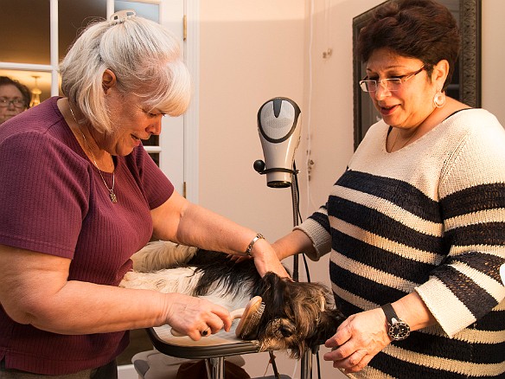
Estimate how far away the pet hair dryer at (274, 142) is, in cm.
151.6
